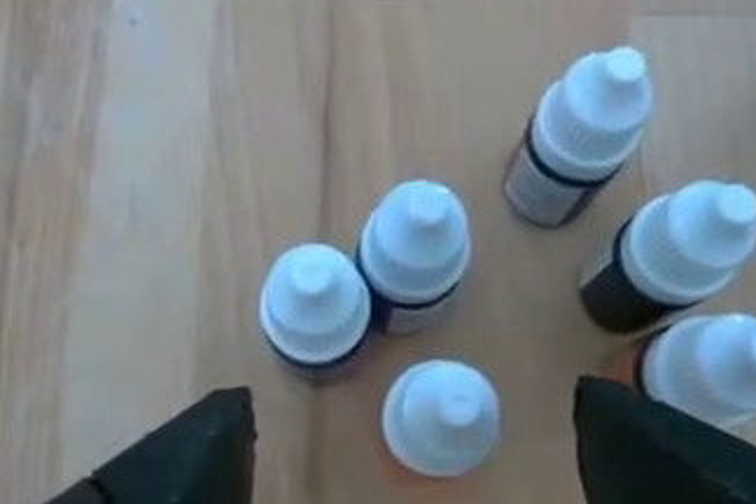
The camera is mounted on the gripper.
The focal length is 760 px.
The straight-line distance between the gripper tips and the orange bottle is 0.8 cm.
